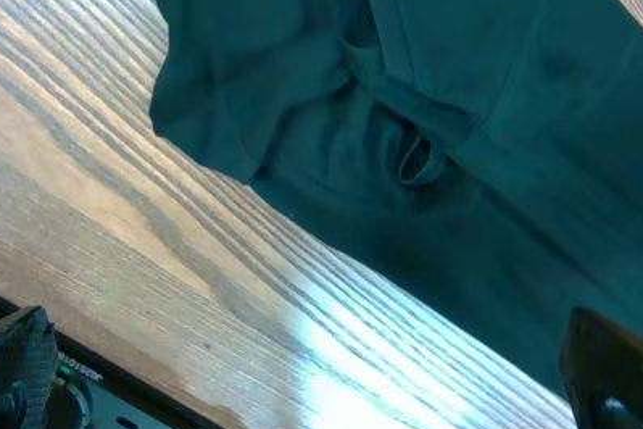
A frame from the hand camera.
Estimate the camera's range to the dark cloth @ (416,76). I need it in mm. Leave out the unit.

271

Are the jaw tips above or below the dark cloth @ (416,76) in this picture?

below

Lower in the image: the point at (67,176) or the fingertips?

the fingertips

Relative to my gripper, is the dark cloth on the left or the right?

right

